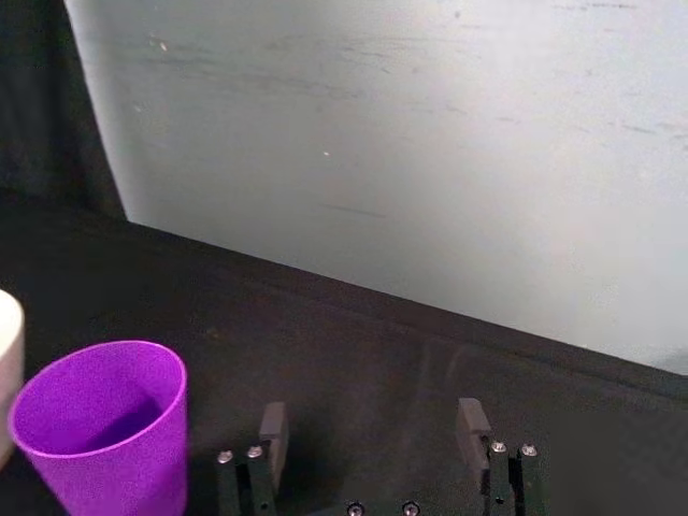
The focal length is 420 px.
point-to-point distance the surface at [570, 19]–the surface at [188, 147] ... 25.3 inches.
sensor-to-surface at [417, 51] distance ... 22.6 inches.
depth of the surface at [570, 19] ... 19.4 inches.
